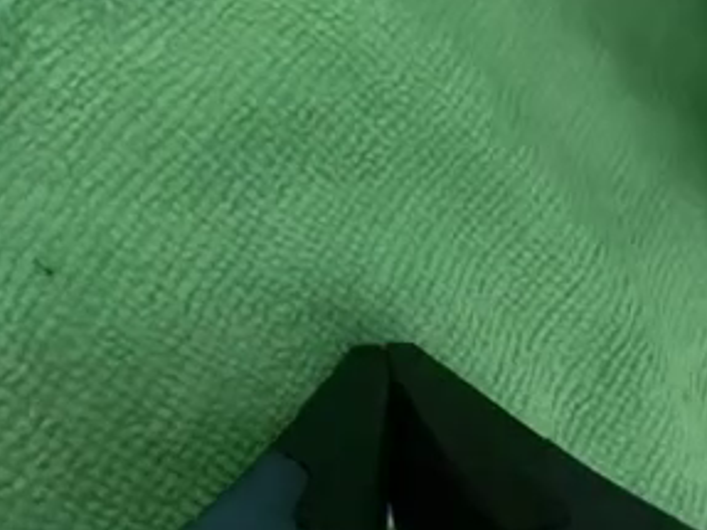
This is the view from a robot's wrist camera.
green weave visible? Return a boolean.
true
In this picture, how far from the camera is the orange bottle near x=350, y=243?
I can't spot any orange bottle.
Tell me the distance between the camera and the point at x=420, y=294.
0.117 meters
Which of the point at x=185, y=449 and the point at x=609, y=203 is at the greater distance from the camera?
the point at x=609, y=203
